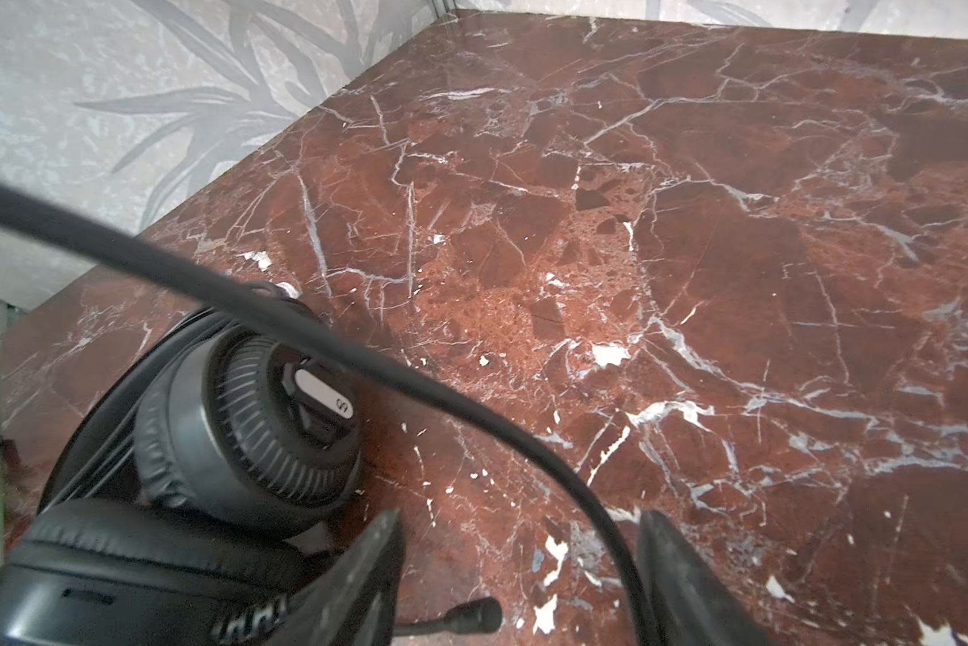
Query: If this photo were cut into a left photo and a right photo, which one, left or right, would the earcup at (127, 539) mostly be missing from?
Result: right
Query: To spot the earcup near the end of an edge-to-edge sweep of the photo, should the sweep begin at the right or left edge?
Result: right
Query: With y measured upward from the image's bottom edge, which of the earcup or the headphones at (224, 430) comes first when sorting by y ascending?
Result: the earcup
